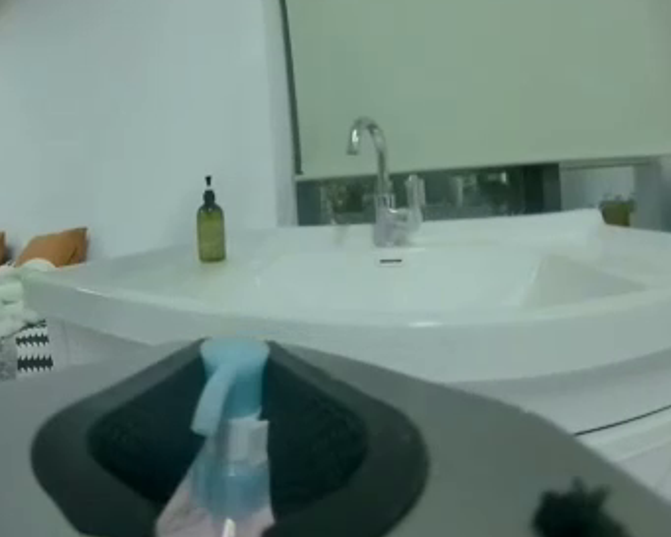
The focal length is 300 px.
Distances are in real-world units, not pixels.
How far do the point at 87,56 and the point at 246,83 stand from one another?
0.776 m

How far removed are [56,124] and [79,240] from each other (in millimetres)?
552

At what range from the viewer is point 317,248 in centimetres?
66.2

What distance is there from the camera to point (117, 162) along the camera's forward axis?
2.450ft

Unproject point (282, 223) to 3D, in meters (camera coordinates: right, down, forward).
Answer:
(-0.136, -0.116, 0.765)

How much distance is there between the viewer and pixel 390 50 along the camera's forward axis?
29.38 inches

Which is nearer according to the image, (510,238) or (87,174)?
(510,238)

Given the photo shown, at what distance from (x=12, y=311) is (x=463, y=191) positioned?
1.367 m

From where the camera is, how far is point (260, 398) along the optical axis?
0.107 meters

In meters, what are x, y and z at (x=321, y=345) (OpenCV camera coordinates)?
(-0.009, 0.056, 0.223)

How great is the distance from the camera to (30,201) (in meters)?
0.848

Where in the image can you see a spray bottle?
(207, 518)

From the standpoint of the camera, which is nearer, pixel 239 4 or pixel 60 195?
pixel 239 4

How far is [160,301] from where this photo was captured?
0.793ft

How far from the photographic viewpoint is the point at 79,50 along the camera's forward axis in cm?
67.0

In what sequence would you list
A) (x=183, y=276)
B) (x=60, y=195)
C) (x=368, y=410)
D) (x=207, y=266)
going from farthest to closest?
(x=60, y=195) → (x=207, y=266) → (x=183, y=276) → (x=368, y=410)

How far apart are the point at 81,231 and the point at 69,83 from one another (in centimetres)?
64.5

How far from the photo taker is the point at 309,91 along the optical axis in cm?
79.9
